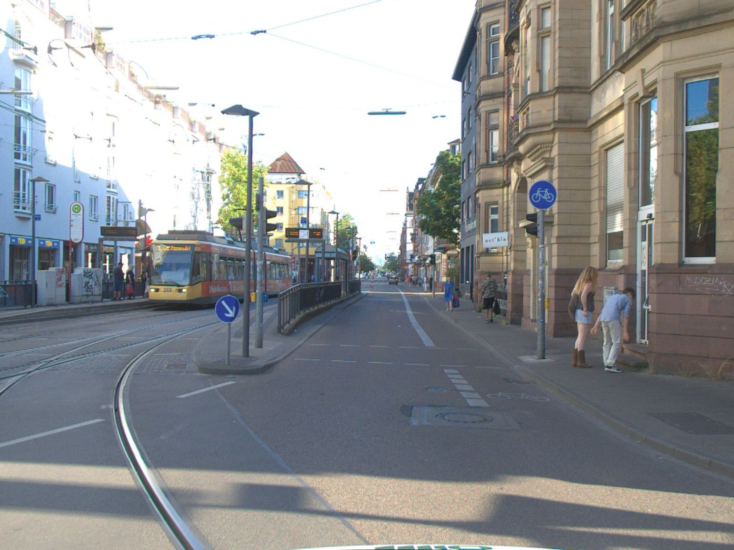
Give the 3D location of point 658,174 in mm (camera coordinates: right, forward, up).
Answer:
(4951, 12386, 1620)

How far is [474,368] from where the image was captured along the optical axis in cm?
1371

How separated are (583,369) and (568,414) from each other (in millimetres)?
4656

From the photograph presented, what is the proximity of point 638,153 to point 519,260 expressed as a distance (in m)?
12.6

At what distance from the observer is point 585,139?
65.1 ft

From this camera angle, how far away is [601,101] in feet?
62.5

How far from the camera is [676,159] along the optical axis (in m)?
12.1

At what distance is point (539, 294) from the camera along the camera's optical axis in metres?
22.4

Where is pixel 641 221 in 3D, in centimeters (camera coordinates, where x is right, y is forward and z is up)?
(518, 1379, 96)

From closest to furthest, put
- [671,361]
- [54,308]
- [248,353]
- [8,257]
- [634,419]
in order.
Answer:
1. [634,419]
2. [671,361]
3. [248,353]
4. [54,308]
5. [8,257]

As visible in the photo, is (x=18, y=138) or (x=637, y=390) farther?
(x=18, y=138)

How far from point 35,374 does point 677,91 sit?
10.7 m

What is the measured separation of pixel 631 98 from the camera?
13.9 m

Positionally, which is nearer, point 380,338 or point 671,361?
point 671,361

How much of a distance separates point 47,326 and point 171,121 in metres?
50.9

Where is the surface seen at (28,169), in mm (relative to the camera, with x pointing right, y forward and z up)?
(-18649, 41561, 5566)

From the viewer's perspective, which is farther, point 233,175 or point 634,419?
point 233,175

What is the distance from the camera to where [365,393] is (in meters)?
9.32

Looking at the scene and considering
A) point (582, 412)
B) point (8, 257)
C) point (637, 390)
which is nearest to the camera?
point (582, 412)

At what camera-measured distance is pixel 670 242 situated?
39.7ft

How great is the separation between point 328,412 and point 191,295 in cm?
2591

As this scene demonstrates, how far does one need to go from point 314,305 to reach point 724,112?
18.9 meters

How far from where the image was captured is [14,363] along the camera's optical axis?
1156 cm
